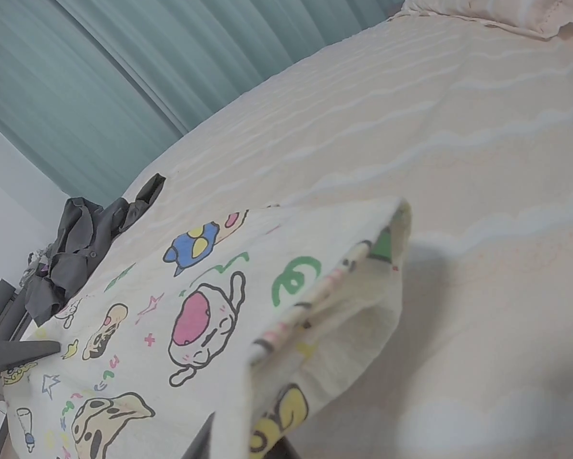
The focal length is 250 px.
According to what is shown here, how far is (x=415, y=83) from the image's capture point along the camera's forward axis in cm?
24.9

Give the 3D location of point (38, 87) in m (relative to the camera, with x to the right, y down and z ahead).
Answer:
(-1.824, -1.270, 1.270)

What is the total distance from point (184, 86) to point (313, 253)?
172.6 cm

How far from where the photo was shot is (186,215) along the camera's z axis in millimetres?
305

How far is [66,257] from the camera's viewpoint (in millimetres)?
416

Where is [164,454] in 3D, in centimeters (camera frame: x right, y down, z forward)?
(-4.0, 7.8, 5.7)

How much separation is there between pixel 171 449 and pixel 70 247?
0.62 metres

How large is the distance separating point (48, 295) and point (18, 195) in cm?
230.1

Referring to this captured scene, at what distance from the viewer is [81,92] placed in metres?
1.37

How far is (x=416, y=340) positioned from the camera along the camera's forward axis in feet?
0.27

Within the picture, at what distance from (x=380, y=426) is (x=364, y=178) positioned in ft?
0.47

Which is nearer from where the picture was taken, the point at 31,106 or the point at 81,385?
the point at 81,385

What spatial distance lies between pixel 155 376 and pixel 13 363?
16.5 centimetres

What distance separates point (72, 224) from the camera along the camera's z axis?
0.52m

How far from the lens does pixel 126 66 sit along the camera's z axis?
1266mm

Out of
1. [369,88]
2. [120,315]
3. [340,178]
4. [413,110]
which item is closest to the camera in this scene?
[120,315]

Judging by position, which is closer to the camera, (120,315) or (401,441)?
(401,441)

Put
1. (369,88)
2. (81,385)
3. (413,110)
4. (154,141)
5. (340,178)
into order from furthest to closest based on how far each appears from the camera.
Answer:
(154,141) → (369,88) → (413,110) → (340,178) → (81,385)

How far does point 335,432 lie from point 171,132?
191.5cm

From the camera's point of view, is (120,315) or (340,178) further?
(340,178)

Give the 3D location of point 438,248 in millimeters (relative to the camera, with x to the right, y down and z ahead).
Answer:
(69, 6, 107)

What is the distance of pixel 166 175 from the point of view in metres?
0.66

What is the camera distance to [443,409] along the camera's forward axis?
61 millimetres
